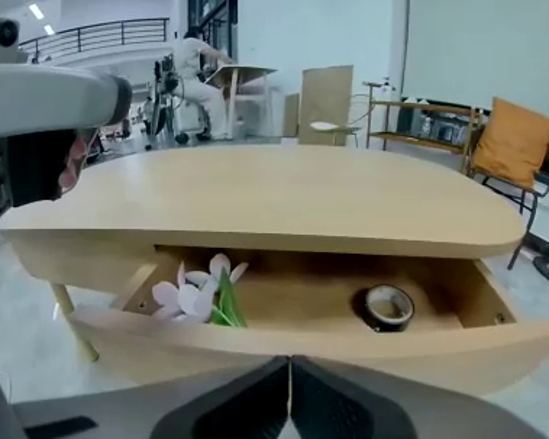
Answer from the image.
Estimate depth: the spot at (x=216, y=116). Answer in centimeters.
231.0 centimeters

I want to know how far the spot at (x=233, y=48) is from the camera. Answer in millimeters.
3375 millimeters

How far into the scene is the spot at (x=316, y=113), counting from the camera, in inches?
82.7 inches

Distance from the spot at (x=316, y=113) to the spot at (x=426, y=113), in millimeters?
1019 millimeters

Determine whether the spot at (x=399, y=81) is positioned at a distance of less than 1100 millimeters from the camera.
no

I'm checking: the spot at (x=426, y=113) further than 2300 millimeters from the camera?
no

